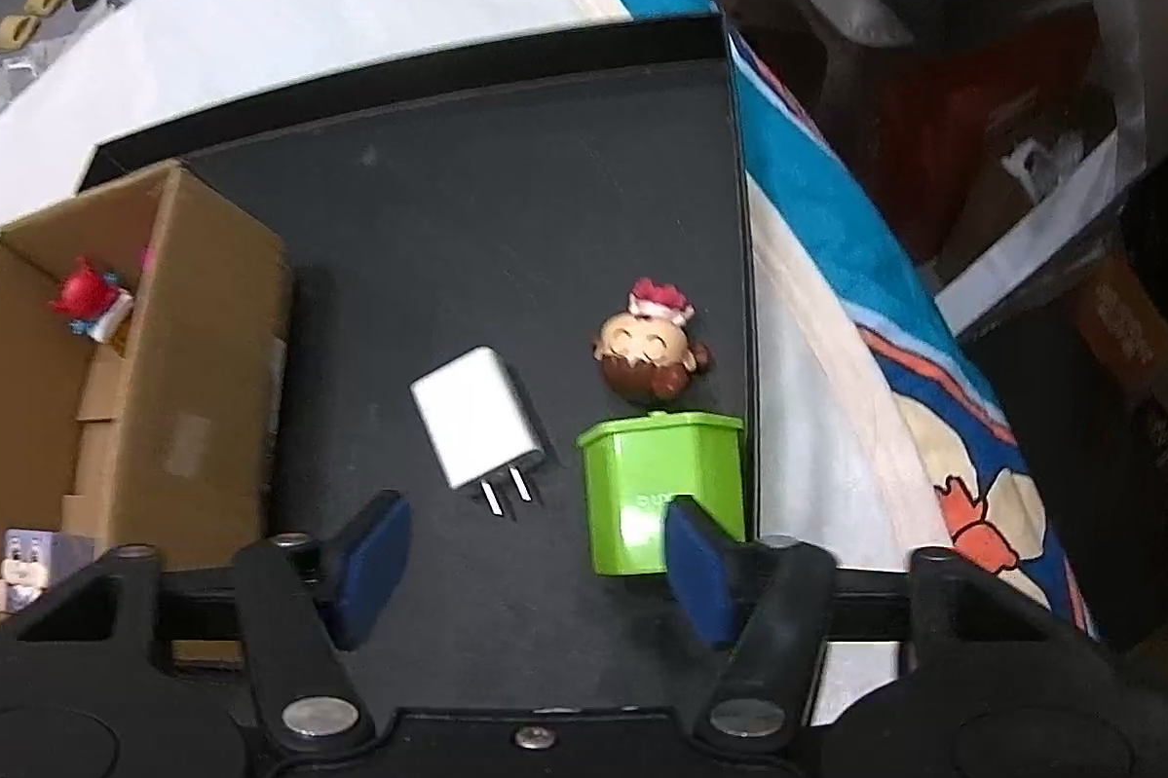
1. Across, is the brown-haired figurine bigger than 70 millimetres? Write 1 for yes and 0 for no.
0
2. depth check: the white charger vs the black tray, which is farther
The black tray
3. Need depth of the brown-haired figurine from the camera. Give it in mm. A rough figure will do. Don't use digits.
Two hundred fifty-seven millimetres
